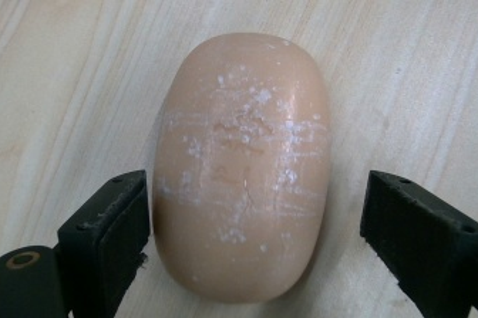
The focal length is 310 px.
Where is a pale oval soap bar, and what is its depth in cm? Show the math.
Pixel: (241, 169)
Edge pixels: (241, 34), (241, 301)
Span in the image = 301 - 34 = 267 px
Actual span: about 8.8 cm
Depth = focal length * actual span / span in the image = 310 * 8.8 / 267 = 10.2 cm
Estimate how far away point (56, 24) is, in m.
0.132
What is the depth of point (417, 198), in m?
0.075
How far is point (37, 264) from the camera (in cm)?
6.2
